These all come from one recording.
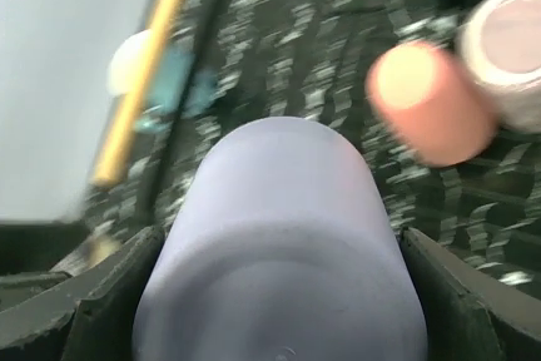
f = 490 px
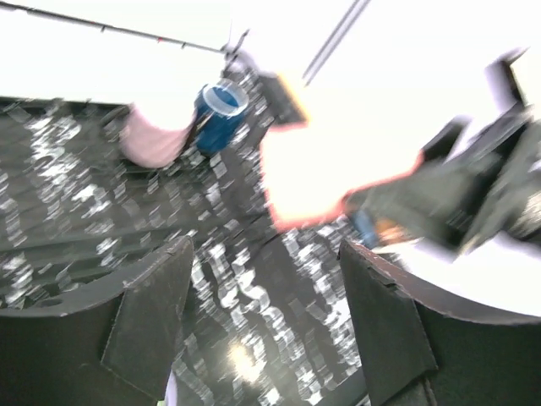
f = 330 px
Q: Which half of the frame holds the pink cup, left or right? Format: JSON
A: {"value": "left"}
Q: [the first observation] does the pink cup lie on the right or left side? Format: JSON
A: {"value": "right"}
